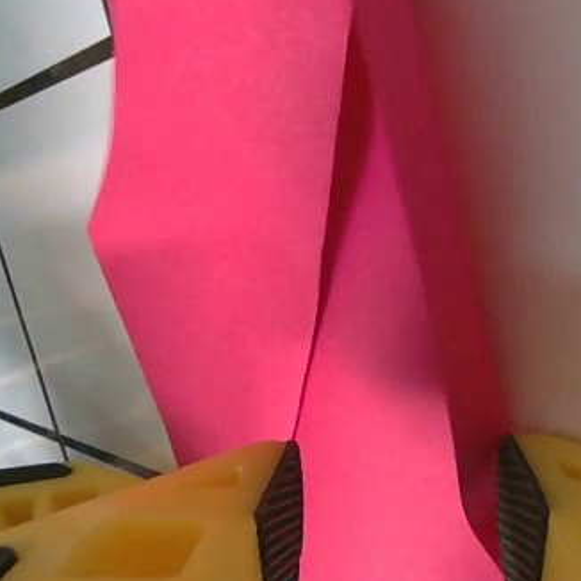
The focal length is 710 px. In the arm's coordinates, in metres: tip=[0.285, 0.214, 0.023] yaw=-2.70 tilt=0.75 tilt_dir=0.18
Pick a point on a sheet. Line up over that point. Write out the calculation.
Sheet: at (234, 134)
Going straight down, the gripper lands at: (451, 436)
Error right in the picture ≈ -0.038 m
Error up in the picture ≈ 0.040 m
Picture right, in the arm's axes = (cos(yaw), sin(yaw)) = (cos(-2.70), sin(-2.70)) = (-0.904, -0.427)
Picture up, in the arm's axes = (-sin(yaw), cos(yaw)) = (0.427, -0.904)
Move = error right × picture right + error up × picture up = -0.038 × (-0.904, -0.427) + 0.040 × (0.427, -0.904) = (0.051, -0.020) m
Target = tip + move = (0.285, 0.214) + (0.051, -0.020) = (0.336, 0.194) m
Distance to move = √(0.051² + (-0.020)²) = 0.055 m
Lined up to begin with (within 0.02 m)? 0.055 ≥ 0.02, so no
